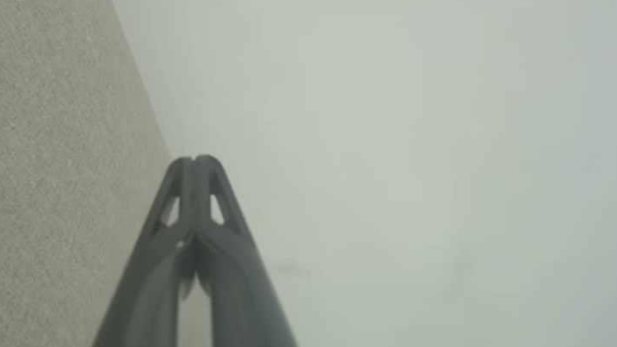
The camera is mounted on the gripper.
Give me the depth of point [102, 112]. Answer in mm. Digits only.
306

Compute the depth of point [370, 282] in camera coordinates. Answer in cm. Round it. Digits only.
103

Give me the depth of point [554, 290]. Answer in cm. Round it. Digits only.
106

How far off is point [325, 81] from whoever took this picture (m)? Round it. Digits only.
0.69

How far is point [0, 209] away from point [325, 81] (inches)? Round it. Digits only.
22

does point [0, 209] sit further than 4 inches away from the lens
Yes

